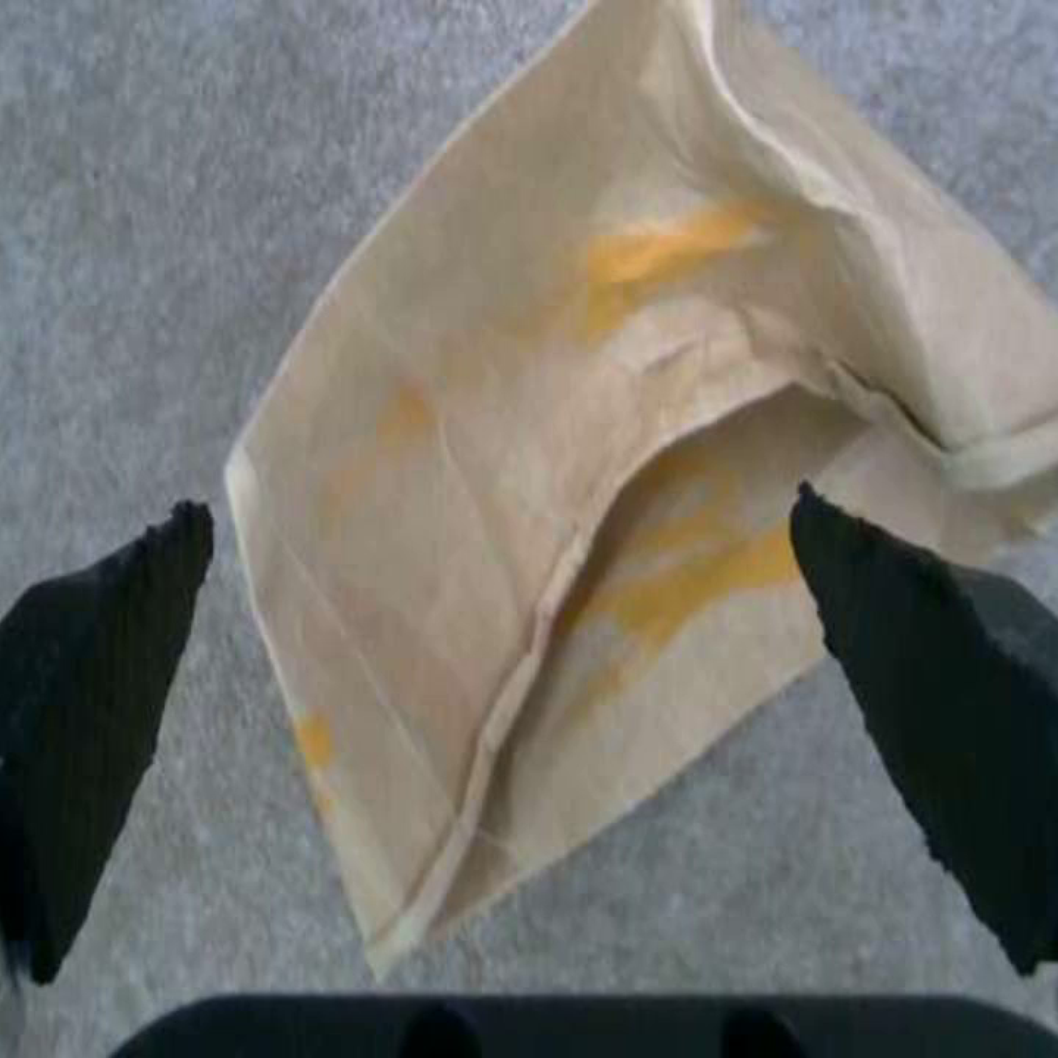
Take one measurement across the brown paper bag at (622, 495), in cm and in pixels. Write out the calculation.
True span ≈ 12.7 cm
Opposite edges: (408, 193), (766, 697)
Apparent span = √((766 − 408)² + (697 − 193)²) = 618 px
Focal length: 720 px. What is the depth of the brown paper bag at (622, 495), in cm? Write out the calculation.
Depth = focal length × true span ÷ apparent span = 720 × 12.7 ÷ 618 = 14.8 cm
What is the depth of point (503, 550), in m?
0.157
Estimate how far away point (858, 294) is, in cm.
11.9
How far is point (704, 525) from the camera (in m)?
0.181
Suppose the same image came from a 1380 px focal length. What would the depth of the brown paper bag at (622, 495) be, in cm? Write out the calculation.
Depth = focal length × true span ÷ apparent span = 1380 × 12.7 ÷ 618 = 28.4 cm
